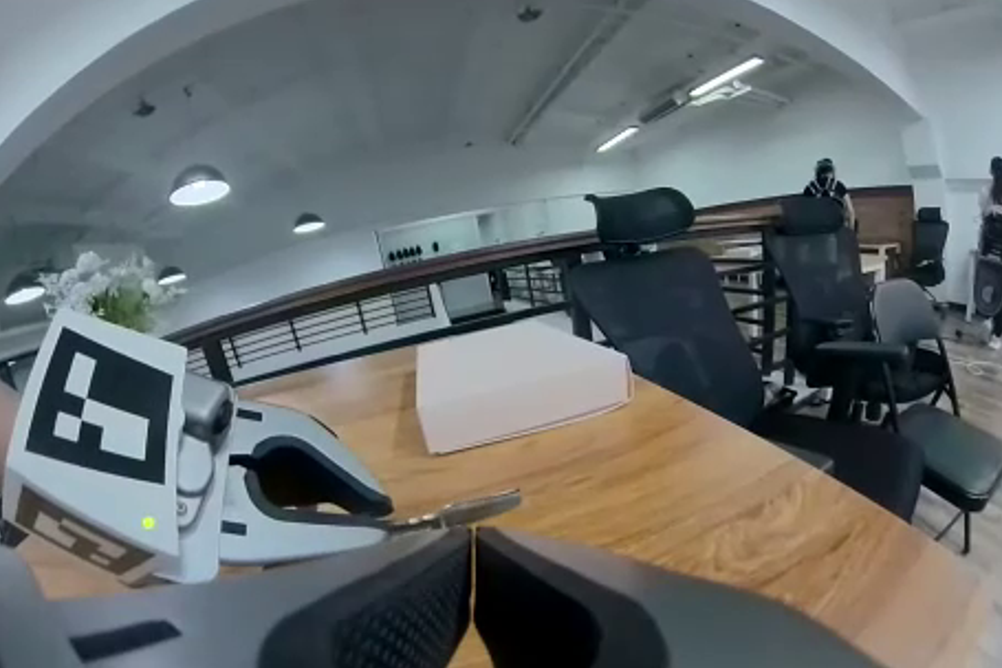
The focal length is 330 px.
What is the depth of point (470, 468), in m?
0.319
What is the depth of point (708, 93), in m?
3.063
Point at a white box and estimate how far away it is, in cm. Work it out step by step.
Position in the image: (514, 380)
Endpoints: (417, 402), (619, 355)
Apparent size = √((619 − 417)² + (402 − 355)²) = 207 px
Real size ≈ 23.1 cm
Distance from the camera = focal length × real size ÷ apparent size = 330 × 23.1 ÷ 207 = 36.8 cm
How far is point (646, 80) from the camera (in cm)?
355.3
